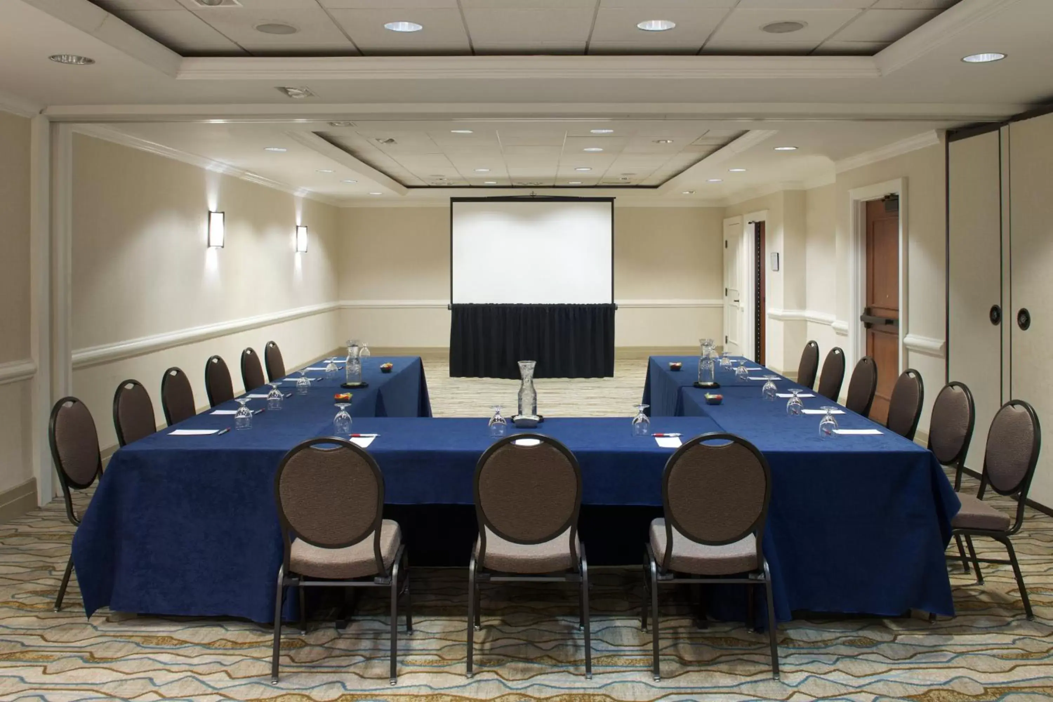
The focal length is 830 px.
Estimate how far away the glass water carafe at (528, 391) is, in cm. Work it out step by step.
Edges: (527, 360), (527, 415)
Real span ≈ 28.4 cm
Apparent span = 415 − 360 = 55 px
Distance from the camera = focal length × real span ÷ apparent span = 830 × 28.4 ÷ 55 = 428.6 cm
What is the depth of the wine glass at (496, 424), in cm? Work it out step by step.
Edges: (497, 405), (497, 438)
Real span ≈ 15.9 cm
Apparent span = 438 − 405 = 33 px
Distance from the camera = focal length × real span ÷ apparent span = 830 × 15.9 ÷ 33 = 399.9 cm
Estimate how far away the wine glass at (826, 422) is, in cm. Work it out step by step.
Edges: (828, 407), (828, 437)
Real span ≈ 13.7 cm
Apparent span = 437 − 407 = 30 px
Distance from the camera = focal length × real span ÷ apparent span = 830 × 13.7 ÷ 30 = 379.0 cm
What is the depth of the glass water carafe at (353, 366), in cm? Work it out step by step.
Edges: (353, 340), (353, 386)
Real span ≈ 32.4 cm
Apparent span = 386 − 340 = 46 px
Distance from the camera = focal length × real span ÷ apparent span = 830 × 32.4 ÷ 46 = 584.6 cm
